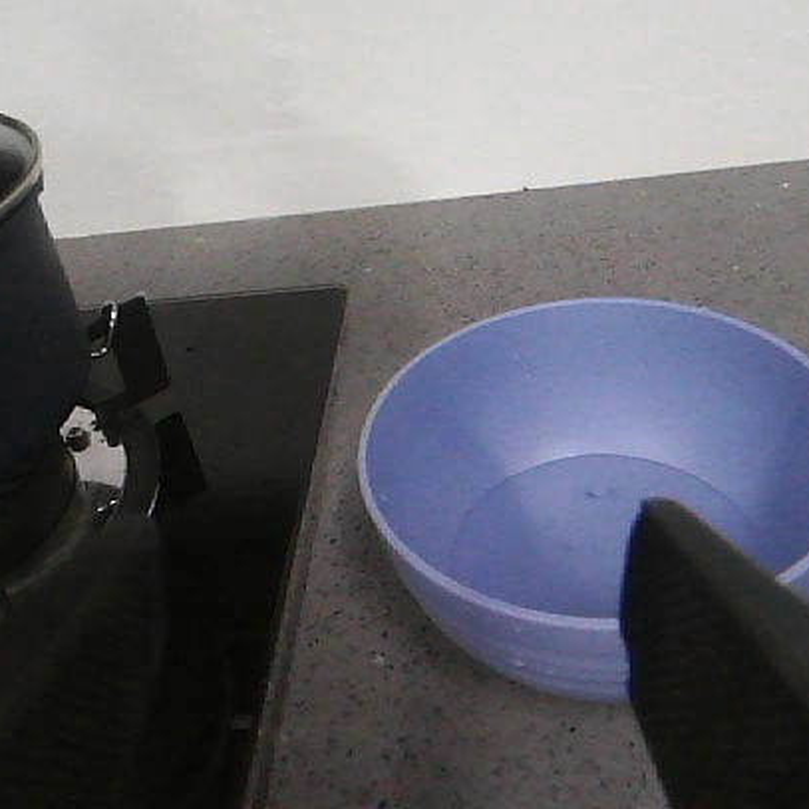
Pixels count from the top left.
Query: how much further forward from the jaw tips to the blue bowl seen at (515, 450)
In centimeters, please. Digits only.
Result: 23.1
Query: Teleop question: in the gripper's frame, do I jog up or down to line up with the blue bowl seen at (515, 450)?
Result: down
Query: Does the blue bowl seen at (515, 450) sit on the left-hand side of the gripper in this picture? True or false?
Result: false
